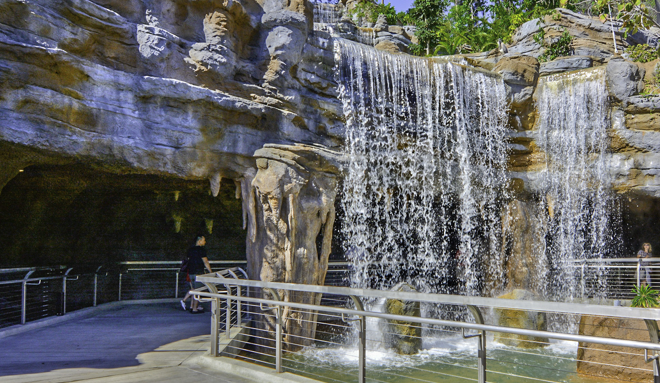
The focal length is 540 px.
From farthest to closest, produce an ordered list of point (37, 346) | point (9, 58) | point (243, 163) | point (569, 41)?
1. point (569, 41)
2. point (243, 163)
3. point (9, 58)
4. point (37, 346)

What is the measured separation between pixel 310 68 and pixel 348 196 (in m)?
3.05

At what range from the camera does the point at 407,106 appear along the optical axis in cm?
1292

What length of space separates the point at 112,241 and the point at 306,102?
8.10m

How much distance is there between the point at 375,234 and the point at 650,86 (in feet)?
24.7

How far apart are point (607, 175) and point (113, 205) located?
45.1 feet

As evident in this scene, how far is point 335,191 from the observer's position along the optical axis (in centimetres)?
1172

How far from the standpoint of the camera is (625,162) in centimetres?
1409

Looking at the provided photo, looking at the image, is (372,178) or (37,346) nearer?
(37,346)

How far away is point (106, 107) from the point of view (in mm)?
9568

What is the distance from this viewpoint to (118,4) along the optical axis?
34.1 feet

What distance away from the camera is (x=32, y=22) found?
361 inches

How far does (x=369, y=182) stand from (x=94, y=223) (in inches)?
325

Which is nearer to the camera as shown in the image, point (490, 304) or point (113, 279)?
point (490, 304)

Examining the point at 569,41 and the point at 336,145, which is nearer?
the point at 336,145

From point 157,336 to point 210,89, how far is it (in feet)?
15.9

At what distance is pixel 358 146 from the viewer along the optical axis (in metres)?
12.4

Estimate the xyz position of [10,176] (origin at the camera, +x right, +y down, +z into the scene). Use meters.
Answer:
(-5.91, -0.28, 10.03)

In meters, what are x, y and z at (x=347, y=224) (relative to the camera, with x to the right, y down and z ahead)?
(0.44, 0.81, 13.58)

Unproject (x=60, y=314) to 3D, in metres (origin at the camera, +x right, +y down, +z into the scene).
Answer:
(-4.97, 2.26, 10.09)

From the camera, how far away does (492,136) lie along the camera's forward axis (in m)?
14.3

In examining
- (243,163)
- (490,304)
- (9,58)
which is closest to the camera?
(490,304)

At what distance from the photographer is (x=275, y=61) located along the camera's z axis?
37.1ft
